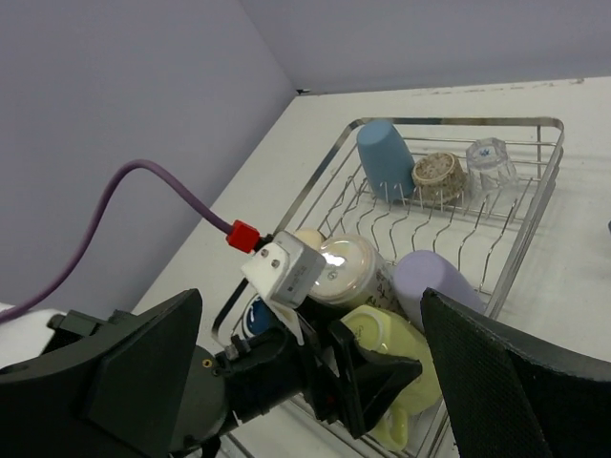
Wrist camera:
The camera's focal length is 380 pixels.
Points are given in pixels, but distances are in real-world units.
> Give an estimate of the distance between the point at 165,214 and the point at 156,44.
Roughly 366 millimetres.
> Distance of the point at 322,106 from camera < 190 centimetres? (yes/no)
yes
